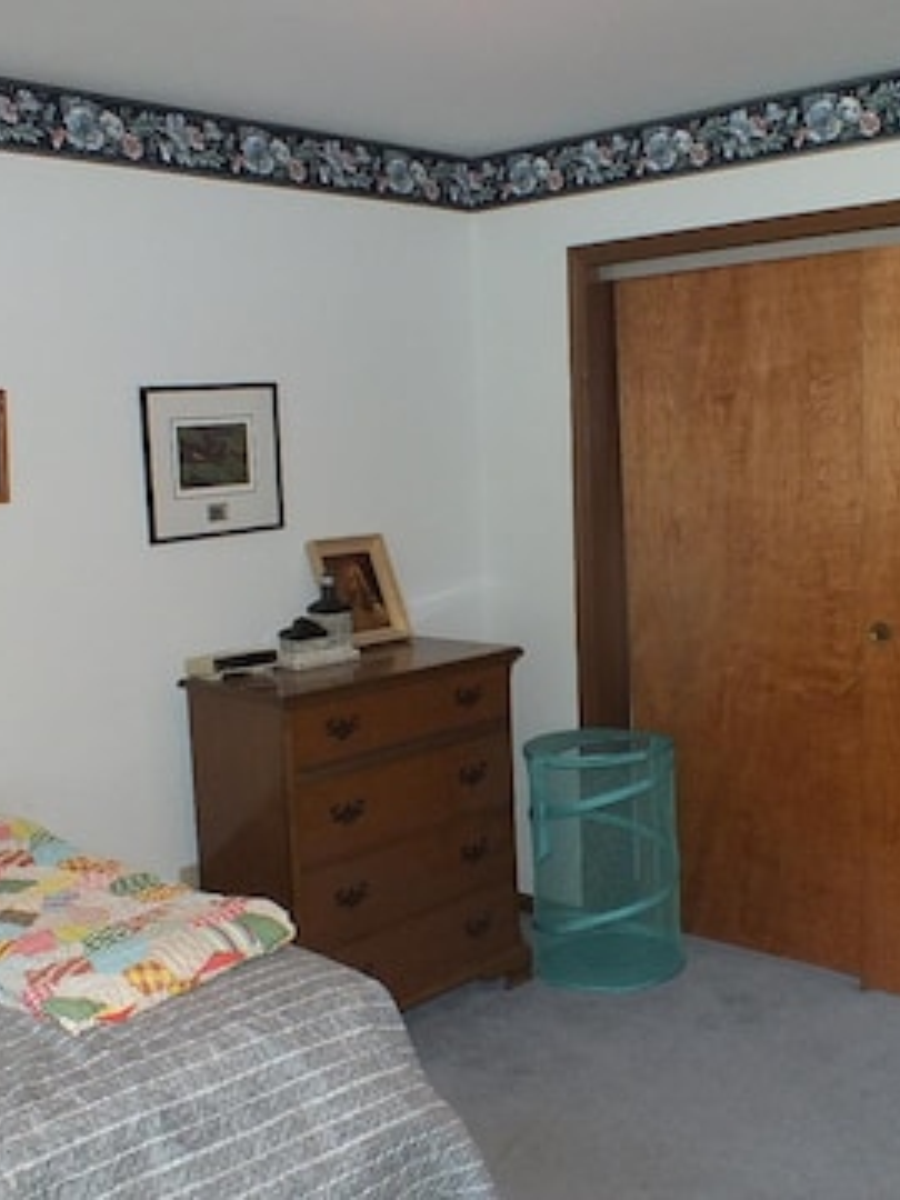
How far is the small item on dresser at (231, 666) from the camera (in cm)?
344.7
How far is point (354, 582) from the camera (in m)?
3.84
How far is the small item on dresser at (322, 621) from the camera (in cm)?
352.5
